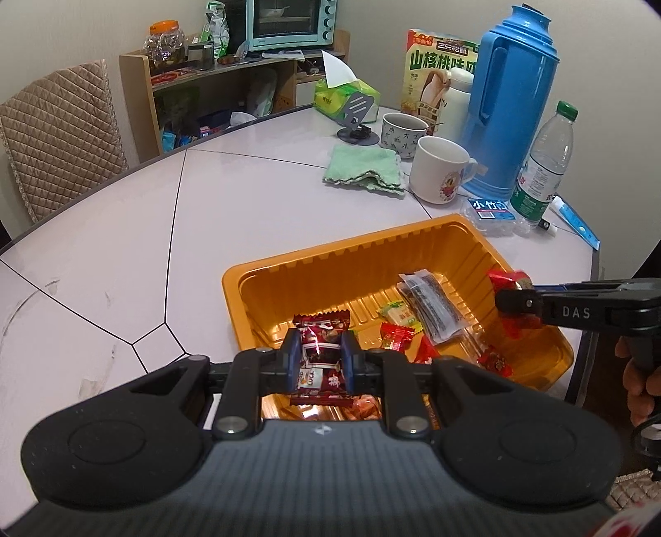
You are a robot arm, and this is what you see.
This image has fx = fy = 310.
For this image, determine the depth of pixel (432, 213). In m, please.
0.445 metres.
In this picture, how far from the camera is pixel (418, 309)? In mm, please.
Its depth is about 305 millimetres.
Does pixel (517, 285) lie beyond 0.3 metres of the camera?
No
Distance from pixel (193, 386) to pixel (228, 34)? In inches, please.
I get 52.2 inches.
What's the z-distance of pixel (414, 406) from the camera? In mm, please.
Maybe 65 millimetres.
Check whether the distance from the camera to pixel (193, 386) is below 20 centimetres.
Yes
